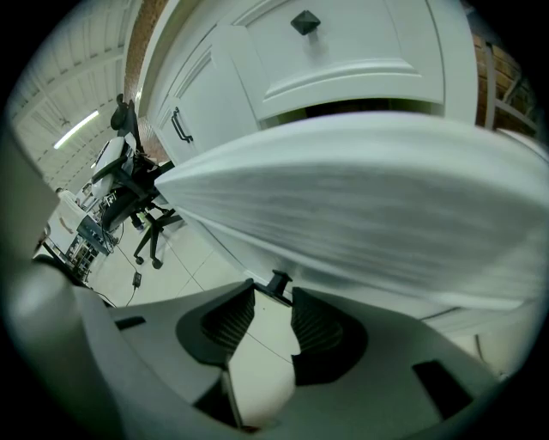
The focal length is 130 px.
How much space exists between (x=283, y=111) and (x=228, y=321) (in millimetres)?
260

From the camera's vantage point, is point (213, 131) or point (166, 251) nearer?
point (213, 131)

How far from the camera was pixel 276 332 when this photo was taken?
0.300 meters

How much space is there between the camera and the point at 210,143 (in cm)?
31.7

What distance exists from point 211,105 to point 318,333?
0.399m

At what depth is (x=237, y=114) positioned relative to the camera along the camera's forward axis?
0.213m

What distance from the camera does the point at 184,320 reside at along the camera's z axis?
0.040 m

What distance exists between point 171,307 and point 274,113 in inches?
10.28

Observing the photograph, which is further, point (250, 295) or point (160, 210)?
point (160, 210)

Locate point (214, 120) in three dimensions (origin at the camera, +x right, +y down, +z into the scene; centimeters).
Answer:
(-14.4, -23.4, 25.0)

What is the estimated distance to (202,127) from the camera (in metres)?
0.284

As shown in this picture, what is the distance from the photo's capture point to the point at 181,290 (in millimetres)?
495

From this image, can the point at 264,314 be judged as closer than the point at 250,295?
No

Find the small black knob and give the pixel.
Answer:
(276, 281)

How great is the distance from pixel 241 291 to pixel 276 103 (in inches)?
9.81

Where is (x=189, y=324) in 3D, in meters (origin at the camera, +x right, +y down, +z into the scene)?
(-0.035, 0.044, 0.039)

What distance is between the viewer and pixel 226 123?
0.240 meters

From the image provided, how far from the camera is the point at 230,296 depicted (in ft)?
0.232
